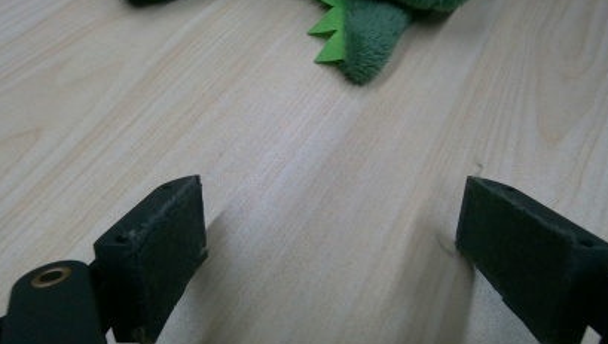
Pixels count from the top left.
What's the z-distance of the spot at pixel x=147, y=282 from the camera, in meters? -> 0.060 m
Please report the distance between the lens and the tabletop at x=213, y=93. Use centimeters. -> 13.2 cm
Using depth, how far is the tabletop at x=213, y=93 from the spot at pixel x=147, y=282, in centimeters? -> 9.0 cm
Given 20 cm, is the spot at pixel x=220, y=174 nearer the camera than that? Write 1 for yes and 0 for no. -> 1
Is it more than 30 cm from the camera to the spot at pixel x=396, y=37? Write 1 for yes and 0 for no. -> 0
